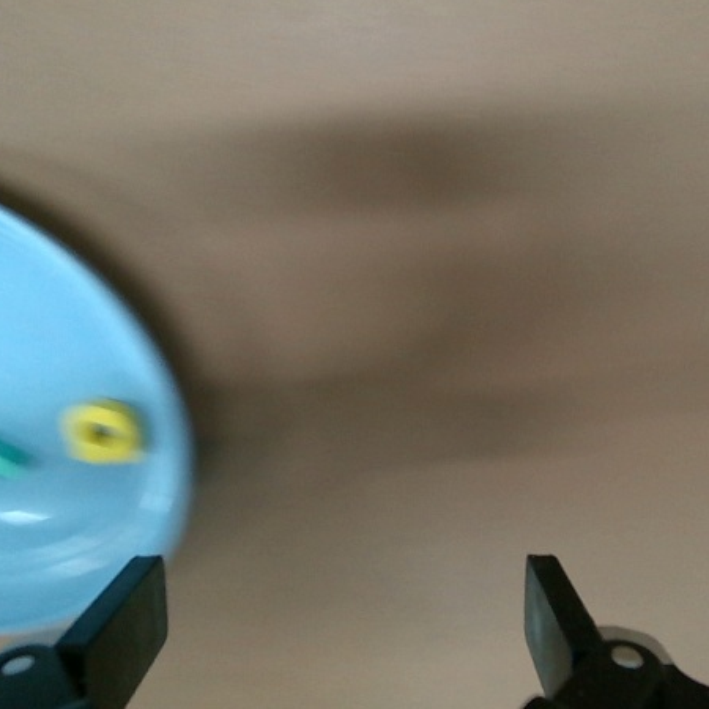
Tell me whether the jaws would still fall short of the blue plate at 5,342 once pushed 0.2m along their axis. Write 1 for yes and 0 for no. 0
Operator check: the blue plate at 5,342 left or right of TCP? Confirmed: left.
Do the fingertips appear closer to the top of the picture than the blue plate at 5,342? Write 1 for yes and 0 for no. 0.
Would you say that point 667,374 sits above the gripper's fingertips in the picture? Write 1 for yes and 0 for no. 1.
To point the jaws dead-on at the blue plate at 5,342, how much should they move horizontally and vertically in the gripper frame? Move the gripper 0.133m left and 0.055m up.
